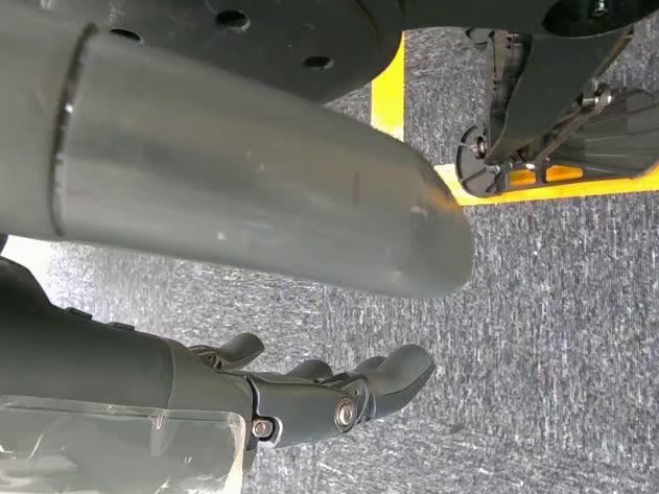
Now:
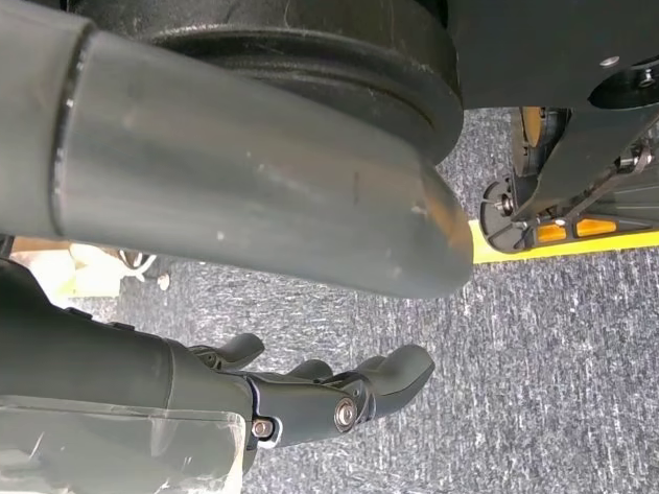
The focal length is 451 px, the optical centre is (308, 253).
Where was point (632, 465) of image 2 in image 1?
[573, 393]
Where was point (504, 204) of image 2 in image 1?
[479, 146]
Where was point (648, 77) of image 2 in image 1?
[601, 6]
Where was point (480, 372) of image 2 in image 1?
[446, 310]
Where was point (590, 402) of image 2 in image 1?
[542, 338]
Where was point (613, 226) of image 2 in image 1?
[580, 172]
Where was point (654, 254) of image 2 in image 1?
[615, 201]
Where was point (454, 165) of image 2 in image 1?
[435, 108]
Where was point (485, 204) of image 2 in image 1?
[462, 147]
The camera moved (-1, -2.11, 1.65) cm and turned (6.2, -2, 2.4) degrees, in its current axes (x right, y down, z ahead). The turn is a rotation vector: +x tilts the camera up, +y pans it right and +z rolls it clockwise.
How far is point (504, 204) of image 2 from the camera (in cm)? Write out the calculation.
In image 1: (479, 146)
Lens distortion: small
Corrected for the turn = (479, 146) rotated by (-6.2, 2, -2.4) degrees = (490, 188)
Disparity in y = 188 - 204 = -16 px
Pixels from centre = 188 - 253 = -65 px
Depth = (focal length * move down - pixels from centre * move ahead) / disparity = (451 * (-2.11) - (-65) * 1.65) / (-16) = (-951.61 - (-107.25)) / (-16) = -844.36 / (-16) = 52.8 cm
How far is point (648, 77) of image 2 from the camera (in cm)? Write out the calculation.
In image 1: (601, 6)
Lens distortion: small
Corrected for the turn = (601, 6) rotated by (-6.2, 2, -2.4) degrees = (598, 50)
Disparity in x = 598 - 648 = -50 px
Pixels from centre = 598 - 308 = 290 px
Depth = (focal length * move right - pixels from centre * move ahead) / disparity = (451 * (-1) - 290 * 1.65) / (-50) = (-451 - 478.5) / (-50) = -929.5 / (-50) = 18.6 cm
